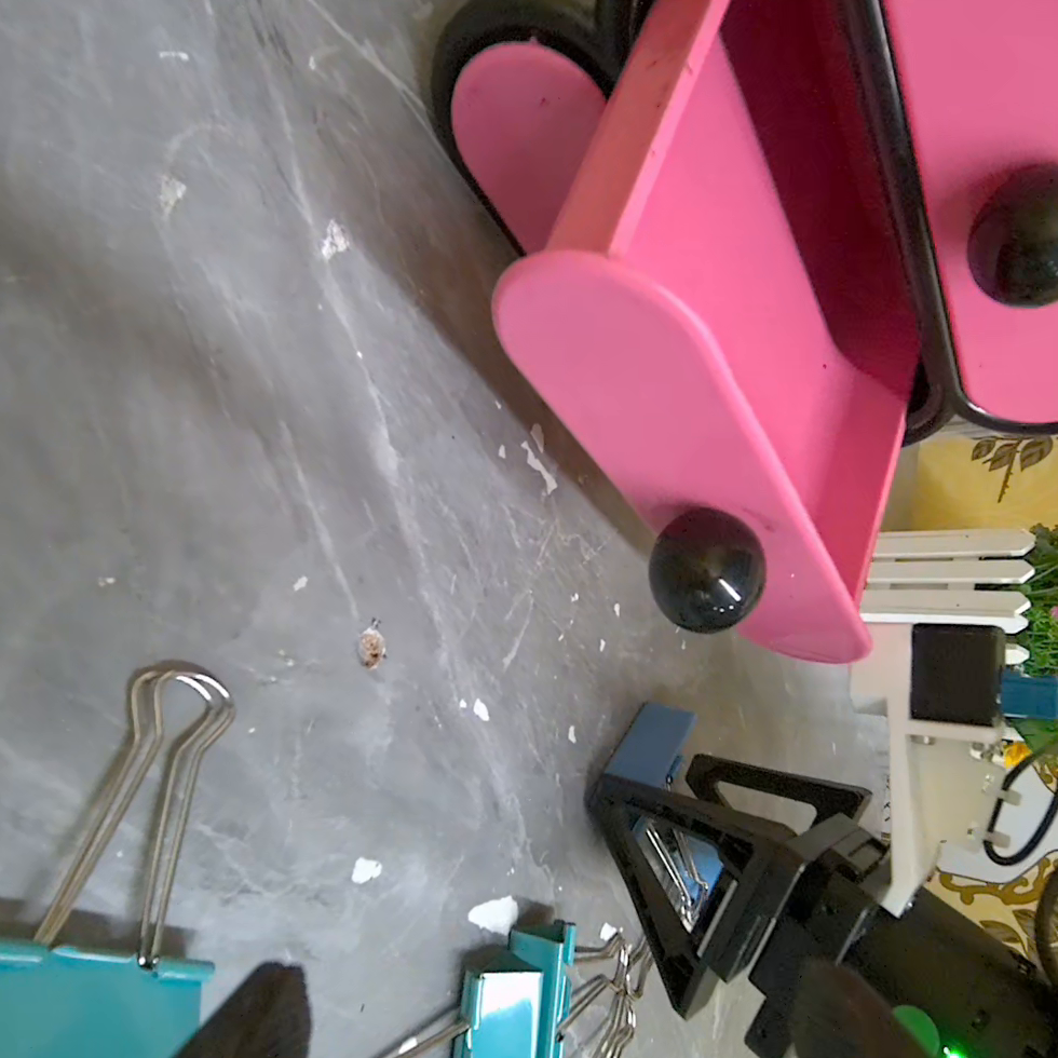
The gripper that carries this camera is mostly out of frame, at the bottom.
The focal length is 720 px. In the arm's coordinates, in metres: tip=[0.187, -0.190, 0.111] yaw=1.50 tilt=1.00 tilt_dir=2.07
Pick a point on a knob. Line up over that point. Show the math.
Knob: pixel (704, 554)
Going straight down, the gripper lands at: (157, 843)
Error right in the image ≈ 0.094 m
Error up in the image ≈ 0.060 m
Image right, in the arm's axes = (cos(yaw), sin(yaw)) = (cos(1.50), sin(1.50)) = (0.071, 0.997)
Image up, in the arm's axes = (-sin(yaw), cos(yaw)) = (-0.997, 0.071)
Move = error right * image right + error up * image up = 0.094 * (0.071, 0.997) + 0.060 * (-0.997, 0.071) = (-0.053, 0.098) m
New position = tip + move = (0.187, -0.190) + (-0.053, 0.098) = (0.134, -0.092) m
Length of the move = sqrt((-0.053)^2 + 0.098^2) = 0.111 m
Lined up before moving (within 0.02 m)? 0.111 >= 0.02, so no
